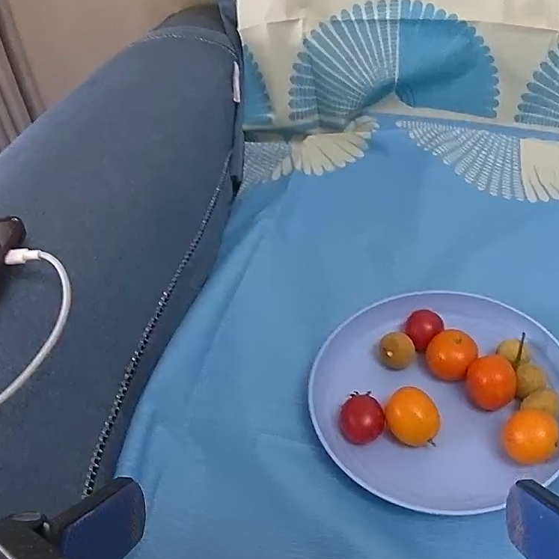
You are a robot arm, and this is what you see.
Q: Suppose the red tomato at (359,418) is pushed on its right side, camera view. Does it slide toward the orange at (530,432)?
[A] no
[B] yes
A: A
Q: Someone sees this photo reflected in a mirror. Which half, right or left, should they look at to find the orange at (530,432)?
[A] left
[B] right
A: A
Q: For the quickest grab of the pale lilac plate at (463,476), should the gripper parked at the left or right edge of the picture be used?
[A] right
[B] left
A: A
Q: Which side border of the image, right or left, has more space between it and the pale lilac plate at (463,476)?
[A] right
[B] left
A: B
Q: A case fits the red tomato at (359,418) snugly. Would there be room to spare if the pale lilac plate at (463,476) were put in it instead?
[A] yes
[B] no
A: B
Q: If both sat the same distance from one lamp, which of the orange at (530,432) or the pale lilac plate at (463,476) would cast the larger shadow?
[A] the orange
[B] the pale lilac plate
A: B
